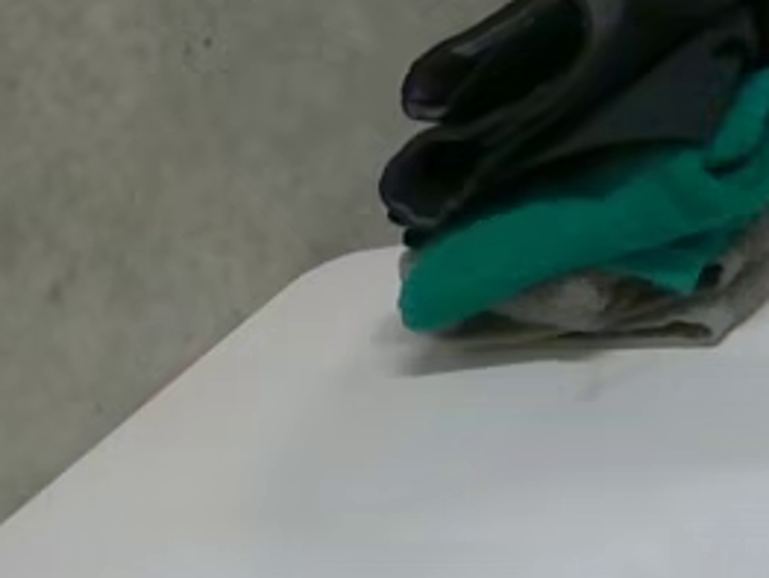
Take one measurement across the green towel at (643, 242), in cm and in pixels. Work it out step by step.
Physical size ~ 6.5 cm
Edge pixels: (605, 166), (667, 289)
Size in pixels = sqrt((667 - 605)**2 + (289 - 166)**2) = 138 px
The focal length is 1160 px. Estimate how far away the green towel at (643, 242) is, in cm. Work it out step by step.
Depth = focal length * physical size / size in pixels = 1160 * 6.5 / 138 = 54.6 cm
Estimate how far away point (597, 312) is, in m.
0.566
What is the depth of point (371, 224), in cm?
105.3
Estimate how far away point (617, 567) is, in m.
0.424
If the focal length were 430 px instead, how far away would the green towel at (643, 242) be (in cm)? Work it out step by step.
Depth = focal length * physical size / size in pixels = 430 * 6.5 / 138 = 20.3 cm
